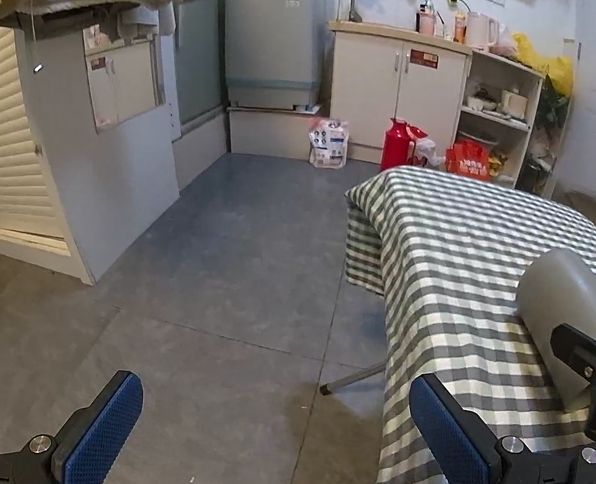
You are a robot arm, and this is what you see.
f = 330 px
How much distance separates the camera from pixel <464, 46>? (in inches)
52.1 inches
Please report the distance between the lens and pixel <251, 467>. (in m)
0.525 metres
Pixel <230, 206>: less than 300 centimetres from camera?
yep
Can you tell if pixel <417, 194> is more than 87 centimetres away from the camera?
nope
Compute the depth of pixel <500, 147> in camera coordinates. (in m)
1.722 metres
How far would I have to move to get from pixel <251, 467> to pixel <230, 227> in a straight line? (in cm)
86.6 centimetres
